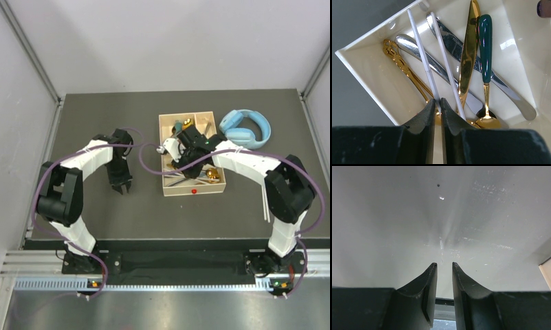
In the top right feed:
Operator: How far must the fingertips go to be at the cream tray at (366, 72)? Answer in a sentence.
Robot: The fingertips are 7.8 centimeters from the cream tray at (366, 72).
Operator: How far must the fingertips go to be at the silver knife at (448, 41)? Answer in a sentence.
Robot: The fingertips are 7.8 centimeters from the silver knife at (448, 41).
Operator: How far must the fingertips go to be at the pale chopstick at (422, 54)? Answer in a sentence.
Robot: The fingertips are 5.3 centimeters from the pale chopstick at (422, 54).
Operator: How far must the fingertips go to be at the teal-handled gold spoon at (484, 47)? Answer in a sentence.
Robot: The fingertips are 8.7 centimeters from the teal-handled gold spoon at (484, 47).
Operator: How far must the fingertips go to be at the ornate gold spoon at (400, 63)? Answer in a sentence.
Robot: The fingertips are 7.5 centimeters from the ornate gold spoon at (400, 63).
